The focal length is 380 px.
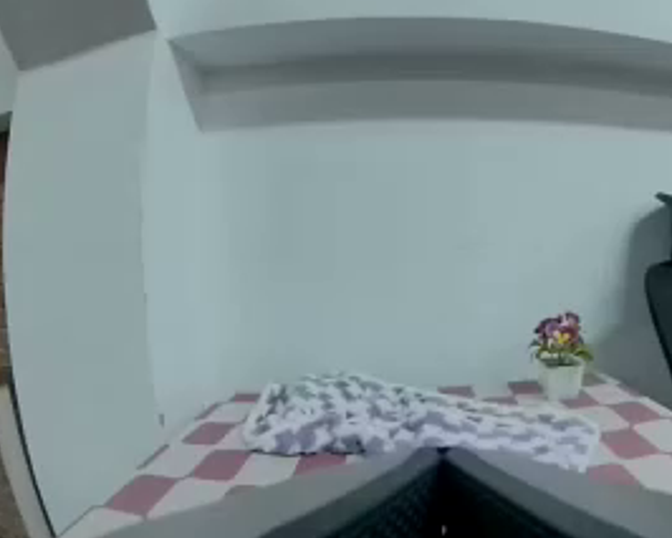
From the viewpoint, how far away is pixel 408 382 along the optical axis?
2.789 feet

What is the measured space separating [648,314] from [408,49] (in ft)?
2.881

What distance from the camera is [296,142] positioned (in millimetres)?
842

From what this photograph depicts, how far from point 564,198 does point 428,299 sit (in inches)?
16.03

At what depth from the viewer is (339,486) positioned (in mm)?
87

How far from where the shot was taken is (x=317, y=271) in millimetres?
860

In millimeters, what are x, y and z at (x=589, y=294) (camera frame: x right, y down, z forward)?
(609, 66, 786)

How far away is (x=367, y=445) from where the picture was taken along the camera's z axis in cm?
49.2

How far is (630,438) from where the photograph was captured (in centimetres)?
38.0

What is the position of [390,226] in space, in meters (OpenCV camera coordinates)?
(0.117, -0.095, 0.828)

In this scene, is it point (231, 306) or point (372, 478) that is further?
point (231, 306)

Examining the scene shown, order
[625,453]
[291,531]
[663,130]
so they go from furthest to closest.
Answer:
[663,130] → [625,453] → [291,531]

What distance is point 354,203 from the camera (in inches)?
32.91

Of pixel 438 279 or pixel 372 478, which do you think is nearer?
pixel 372 478

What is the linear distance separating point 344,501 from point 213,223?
870 mm

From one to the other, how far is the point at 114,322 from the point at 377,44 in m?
0.746

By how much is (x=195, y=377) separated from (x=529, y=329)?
2.504 ft

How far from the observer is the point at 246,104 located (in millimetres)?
858

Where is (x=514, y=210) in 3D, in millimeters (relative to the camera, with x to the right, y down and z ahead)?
(399, -134, 790)

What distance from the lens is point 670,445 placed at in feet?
1.088

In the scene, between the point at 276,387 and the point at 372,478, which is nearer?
the point at 372,478

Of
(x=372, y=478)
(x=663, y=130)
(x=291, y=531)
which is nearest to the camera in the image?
(x=291, y=531)

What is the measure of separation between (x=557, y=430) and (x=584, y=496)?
490 millimetres
